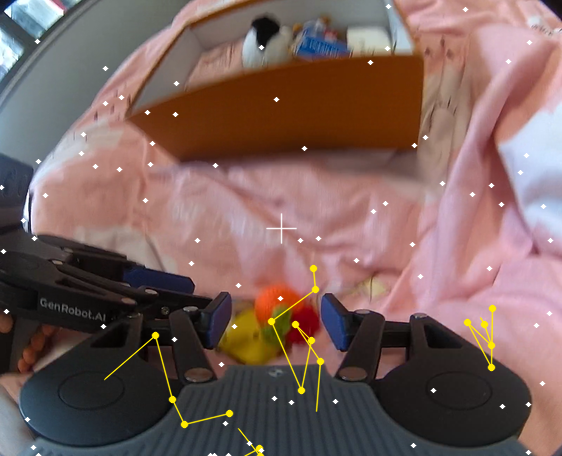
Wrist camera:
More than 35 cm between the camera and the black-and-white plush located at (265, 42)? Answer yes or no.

No

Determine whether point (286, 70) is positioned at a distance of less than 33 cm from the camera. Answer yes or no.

Yes

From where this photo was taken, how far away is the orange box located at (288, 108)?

The orange box located at (288, 108) appears at a camera distance of 20.6 cm.

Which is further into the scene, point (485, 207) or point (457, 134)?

Of the pair point (485, 207) and point (457, 134), the one farther out is point (457, 134).

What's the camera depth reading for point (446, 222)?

Relative to the camera, point (446, 222) sits at a depth of 15.9 cm.

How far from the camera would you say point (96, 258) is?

Measured from the camera, point (96, 258) is 16.5 cm away.

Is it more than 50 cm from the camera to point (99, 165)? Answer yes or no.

No

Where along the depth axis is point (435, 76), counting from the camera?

The photo places point (435, 76) at a depth of 21.5 cm.

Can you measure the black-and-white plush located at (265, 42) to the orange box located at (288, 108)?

The distance separating the black-and-white plush located at (265, 42) and the orange box located at (288, 108) is roughly 12.4 cm.

